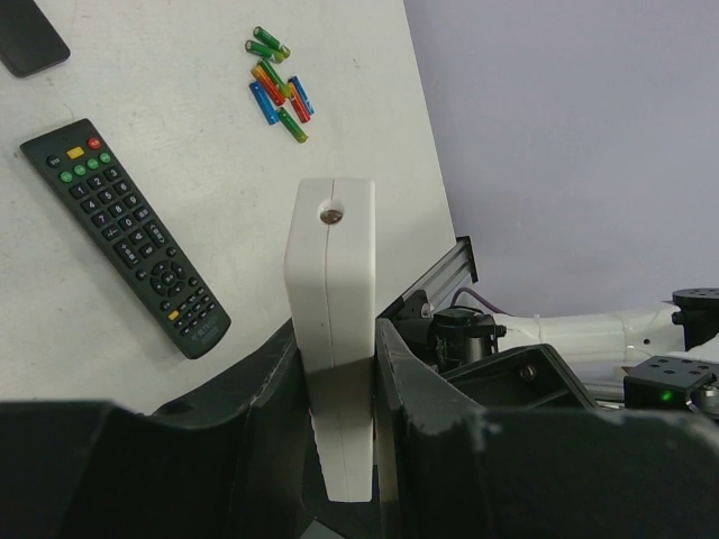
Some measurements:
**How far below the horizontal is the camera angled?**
36°

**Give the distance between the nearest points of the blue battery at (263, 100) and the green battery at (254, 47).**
0.029 metres

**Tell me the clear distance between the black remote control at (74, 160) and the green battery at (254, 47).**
0.188 metres

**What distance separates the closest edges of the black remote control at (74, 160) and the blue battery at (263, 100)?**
0.168 metres

